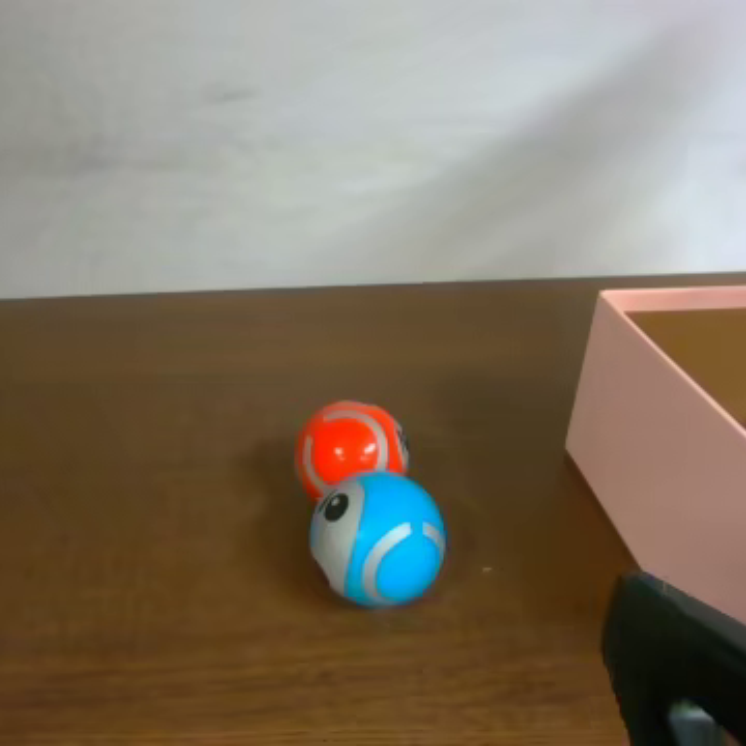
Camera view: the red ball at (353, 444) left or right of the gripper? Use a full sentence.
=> In this image, the red ball at (353, 444) sits on the gripper's right.
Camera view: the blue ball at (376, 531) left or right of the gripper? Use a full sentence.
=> In this image, the blue ball at (376, 531) sits on the gripper's right.
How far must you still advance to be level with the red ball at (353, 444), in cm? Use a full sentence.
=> The forward offset of the red ball at (353, 444) from the gripper's fingertips along the gripper's pointing direction is 20.9 cm.
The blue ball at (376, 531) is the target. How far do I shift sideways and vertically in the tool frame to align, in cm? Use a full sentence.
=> The alignment correction needed for the blue ball at (376, 531) in the gripper's frame is 3.5 cm right and 10.7 cm down.
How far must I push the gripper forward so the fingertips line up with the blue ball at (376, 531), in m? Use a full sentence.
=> The remaining forward travel before the fingers are even with the blue ball at (376, 531) is 0.148 m.
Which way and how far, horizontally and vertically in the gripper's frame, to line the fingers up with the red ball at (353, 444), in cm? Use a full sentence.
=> To center the red ball at (353, 444) on the tool axis, the gripper moves 3.0 cm right and 10.3 cm down.
